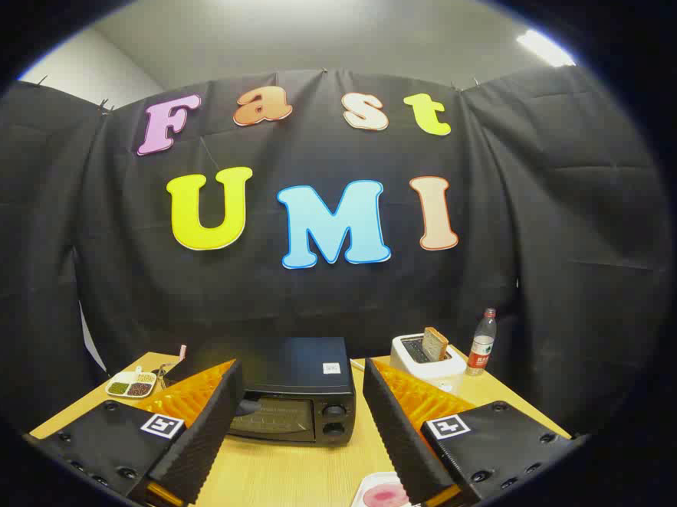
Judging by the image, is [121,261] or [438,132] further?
[438,132]

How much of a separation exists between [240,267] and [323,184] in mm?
401

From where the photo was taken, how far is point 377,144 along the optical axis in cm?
78.7

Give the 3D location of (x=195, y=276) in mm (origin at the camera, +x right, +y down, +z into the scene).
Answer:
(-459, 85, 701)

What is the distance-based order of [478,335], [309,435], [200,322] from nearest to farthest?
1. [309,435]
2. [478,335]
3. [200,322]

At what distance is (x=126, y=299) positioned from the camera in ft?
2.146

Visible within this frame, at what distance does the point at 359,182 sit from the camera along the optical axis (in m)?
0.776

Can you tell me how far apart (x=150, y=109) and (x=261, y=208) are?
83.7cm

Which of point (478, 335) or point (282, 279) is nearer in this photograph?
point (478, 335)

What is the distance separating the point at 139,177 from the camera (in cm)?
66.4

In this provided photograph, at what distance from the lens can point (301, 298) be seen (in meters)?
0.750

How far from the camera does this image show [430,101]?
0.817m

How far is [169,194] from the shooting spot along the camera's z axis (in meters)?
0.688

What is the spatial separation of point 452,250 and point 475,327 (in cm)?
36.2

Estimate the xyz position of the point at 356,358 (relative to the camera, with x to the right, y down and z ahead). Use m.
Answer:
(0.071, 0.407, 0.772)

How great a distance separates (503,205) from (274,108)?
0.963 meters

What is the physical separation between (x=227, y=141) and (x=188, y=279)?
56.6 cm

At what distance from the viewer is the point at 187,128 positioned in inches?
27.27

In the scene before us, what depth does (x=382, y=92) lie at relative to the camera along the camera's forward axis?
0.795 metres

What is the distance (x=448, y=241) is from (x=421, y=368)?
560 mm

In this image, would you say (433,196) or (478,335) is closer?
(478,335)

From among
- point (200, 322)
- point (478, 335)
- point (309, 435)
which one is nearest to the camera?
point (309, 435)

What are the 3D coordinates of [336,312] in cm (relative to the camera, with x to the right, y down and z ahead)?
(-0.5, 21.3, 76.4)
